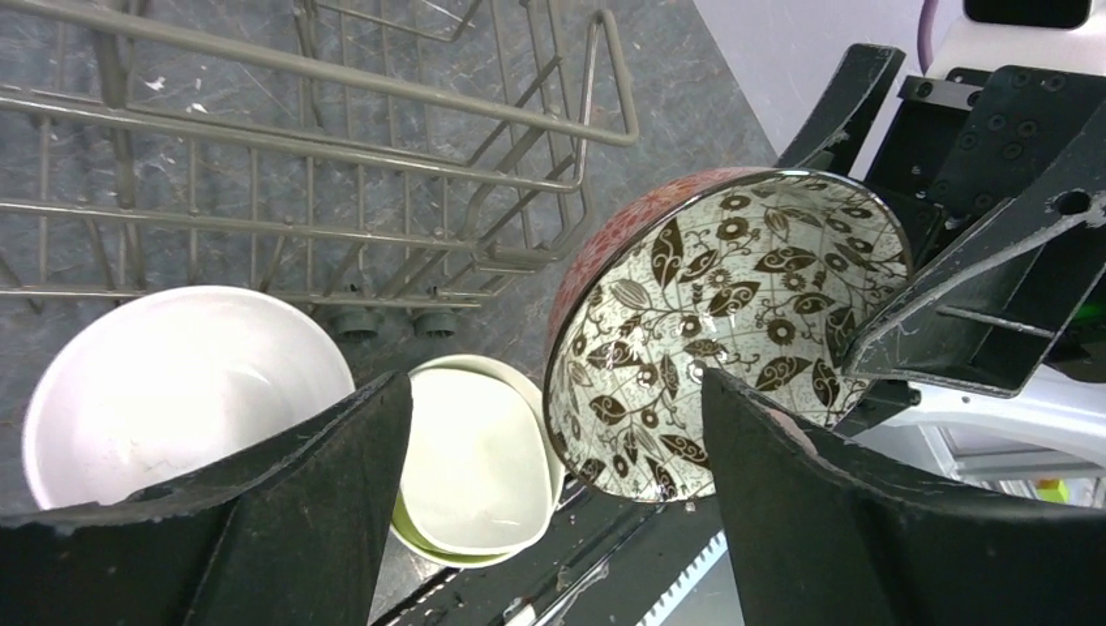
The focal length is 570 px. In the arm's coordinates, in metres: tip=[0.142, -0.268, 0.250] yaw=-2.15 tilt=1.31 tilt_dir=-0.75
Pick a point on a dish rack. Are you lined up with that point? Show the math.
Dish rack: at (359, 183)
Going straight down, the gripper lands at: (350, 472)
Gap right in the image ≈ -0.022 m
Gap up in the image ≈ 0.187 m
Image right, in the arm's axes = (cos(yaw), sin(yaw)) = (cos(-2.15), sin(-2.15)) = (-0.547, -0.837)
Image up, in the arm's axes = (-sin(yaw), cos(yaw)) = (0.837, -0.547)
Move = gap right × image right + gap up × image up = -0.022 × (-0.547, -0.837) + 0.187 × (0.837, -0.547) = (0.169, -0.084) m
New position = tip + move = (0.142, -0.268) + (0.169, -0.084) = (0.311, -0.352) m
Length of the move = √(0.169² + (-0.084)²) = 0.189 m
Lined up (within 0.02 m)? 0.189 ≥ 0.02, so no
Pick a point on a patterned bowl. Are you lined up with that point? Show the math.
Patterned bowl: at (731, 277)
Going straight down, the gripper lands at: (350, 472)
Gap right in the image ≈ 0.074 m
Gap up in the image ≈ 0.050 m
Image right, in the arm's axes = (cos(yaw), sin(yaw)) = (cos(-2.15), sin(-2.15)) = (-0.547, -0.837)
Image up, in the arm's axes = (-sin(yaw), cos(yaw)) = (0.837, -0.547)
Move = gap right × image right + gap up × image up = 0.074 × (-0.547, -0.837) + 0.050 × (0.837, -0.547) = (0.001, -0.089) m
New position = tip + move = (0.142, -0.268) + (0.001, -0.089) = (0.143, -0.357) m
Length of the move = √(0.001² + (-0.089)²) = 0.089 m
Lined up (within 0.02 m)? 0.089 ≥ 0.02, so no
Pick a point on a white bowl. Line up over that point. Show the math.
White bowl: at (205, 365)
Going straight down, the gripper lands at: (350, 472)
Gap right in the image ≈ -0.084 m
Gap up in the image ≈ 0.035 m
Image right, in the arm's axes = (cos(yaw), sin(yaw)) = (cos(-2.15), sin(-2.15)) = (-0.547, -0.837)
Image up, in the arm's axes = (-sin(yaw), cos(yaw)) = (0.837, -0.547)
Move = gap right × image right + gap up × image up = -0.084 × (-0.547, -0.837) + 0.035 × (0.837, -0.547) = (0.075, 0.051) m
New position = tip + move = (0.142, -0.268) + (0.075, 0.051) = (0.217, -0.217) m
Length of the move = √(0.075² + 0.051²) = 0.091 m
Lined up to begin with (within 0.02 m)? 0.091 ≥ 0.02, so no
